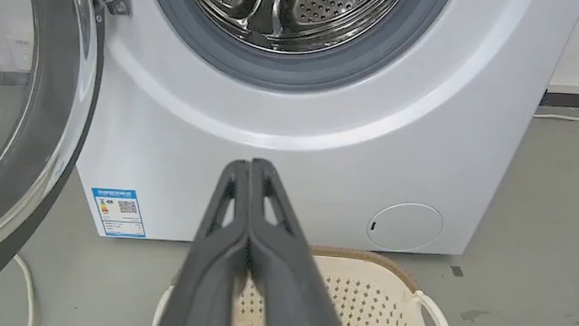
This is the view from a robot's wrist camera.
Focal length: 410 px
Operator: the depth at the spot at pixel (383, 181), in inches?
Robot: 23.3 inches
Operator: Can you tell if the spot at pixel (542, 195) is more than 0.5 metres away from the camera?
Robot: yes
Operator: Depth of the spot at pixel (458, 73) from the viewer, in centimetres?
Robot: 50.1 centimetres
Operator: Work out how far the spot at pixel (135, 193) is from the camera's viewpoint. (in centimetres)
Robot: 60.7 centimetres
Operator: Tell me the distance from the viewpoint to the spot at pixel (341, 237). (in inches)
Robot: 26.5 inches
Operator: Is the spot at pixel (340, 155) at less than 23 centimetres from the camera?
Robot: no
